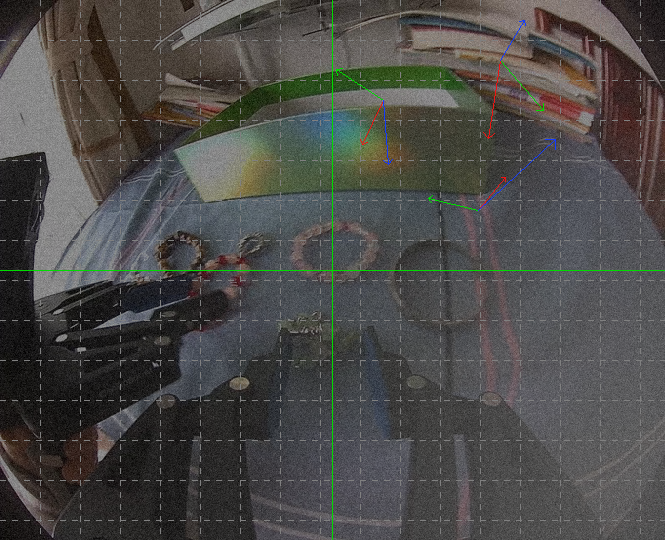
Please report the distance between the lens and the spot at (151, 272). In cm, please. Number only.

20.6

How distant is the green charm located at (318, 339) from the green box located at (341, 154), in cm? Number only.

13.3

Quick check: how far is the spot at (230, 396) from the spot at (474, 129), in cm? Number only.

19.8

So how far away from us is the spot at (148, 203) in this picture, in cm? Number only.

30.6

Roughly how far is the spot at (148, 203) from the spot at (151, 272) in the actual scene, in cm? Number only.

17.5

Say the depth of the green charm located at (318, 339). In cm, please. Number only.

12.5

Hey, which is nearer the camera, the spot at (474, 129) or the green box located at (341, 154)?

spot at (474, 129)

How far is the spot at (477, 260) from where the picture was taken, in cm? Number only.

14.3

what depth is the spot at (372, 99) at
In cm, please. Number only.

29.1

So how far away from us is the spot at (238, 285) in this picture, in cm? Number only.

17.0

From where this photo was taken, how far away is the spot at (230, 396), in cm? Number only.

6.8

